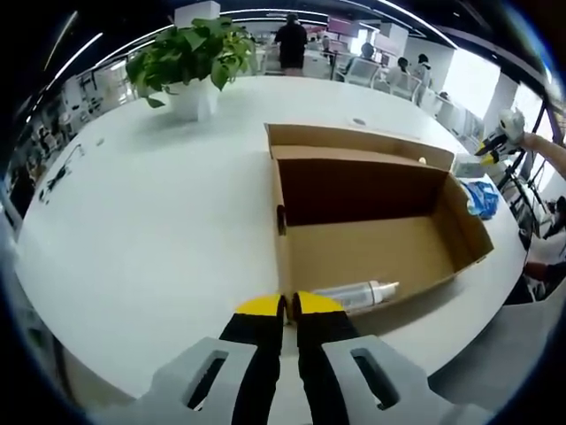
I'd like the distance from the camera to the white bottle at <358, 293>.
16.5 cm
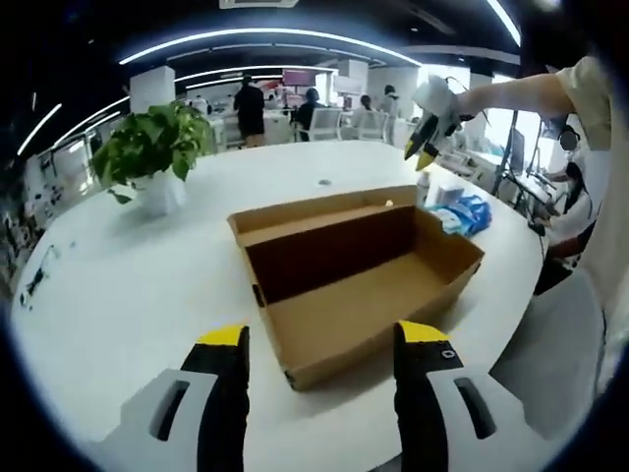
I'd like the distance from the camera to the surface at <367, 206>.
46.9 cm
